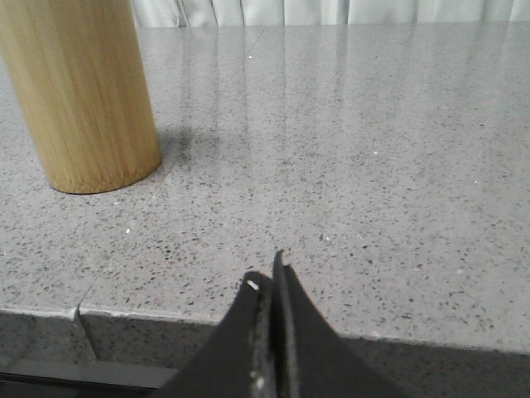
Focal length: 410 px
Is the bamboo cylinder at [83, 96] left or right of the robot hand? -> left
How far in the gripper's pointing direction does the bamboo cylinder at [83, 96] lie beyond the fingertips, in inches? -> 5.7
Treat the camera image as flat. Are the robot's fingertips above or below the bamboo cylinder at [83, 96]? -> below
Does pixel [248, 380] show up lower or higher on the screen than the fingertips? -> lower
